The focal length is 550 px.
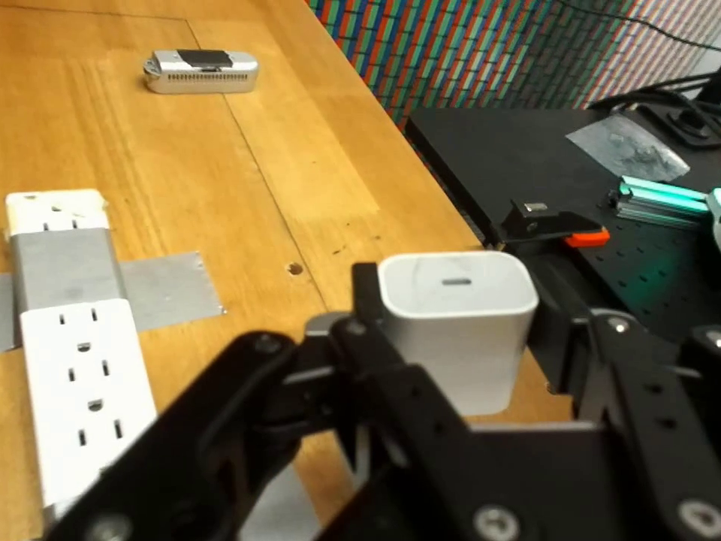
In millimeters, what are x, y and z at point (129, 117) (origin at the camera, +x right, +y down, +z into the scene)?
(-163, -108, 392)

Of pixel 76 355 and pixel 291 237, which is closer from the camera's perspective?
pixel 76 355

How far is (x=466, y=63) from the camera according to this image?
1191 millimetres

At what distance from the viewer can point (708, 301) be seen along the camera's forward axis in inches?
16.89

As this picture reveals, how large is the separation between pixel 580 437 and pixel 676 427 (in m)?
0.01

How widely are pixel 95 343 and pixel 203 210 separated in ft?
0.44

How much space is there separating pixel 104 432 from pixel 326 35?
0.47 metres

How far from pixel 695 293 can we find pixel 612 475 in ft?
1.34

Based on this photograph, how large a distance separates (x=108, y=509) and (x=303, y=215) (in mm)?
311

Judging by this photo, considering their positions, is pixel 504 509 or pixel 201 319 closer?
pixel 504 509

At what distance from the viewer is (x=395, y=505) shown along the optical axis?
80 mm

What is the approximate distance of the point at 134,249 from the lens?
31.5 centimetres

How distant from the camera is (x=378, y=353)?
4.46 inches

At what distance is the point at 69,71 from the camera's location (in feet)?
1.33

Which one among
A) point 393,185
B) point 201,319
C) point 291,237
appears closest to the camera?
point 201,319

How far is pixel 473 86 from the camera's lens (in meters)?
1.25

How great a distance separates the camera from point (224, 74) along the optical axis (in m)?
0.43

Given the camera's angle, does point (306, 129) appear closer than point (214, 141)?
No

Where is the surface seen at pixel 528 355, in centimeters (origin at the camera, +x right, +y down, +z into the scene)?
(10.7, 5.4, 35.1)

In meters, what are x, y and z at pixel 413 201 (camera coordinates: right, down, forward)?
(0.041, -0.053, 0.425)

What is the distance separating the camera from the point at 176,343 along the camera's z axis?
0.928ft

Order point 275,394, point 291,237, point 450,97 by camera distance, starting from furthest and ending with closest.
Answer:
point 450,97
point 291,237
point 275,394

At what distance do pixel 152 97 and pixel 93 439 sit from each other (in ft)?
0.94
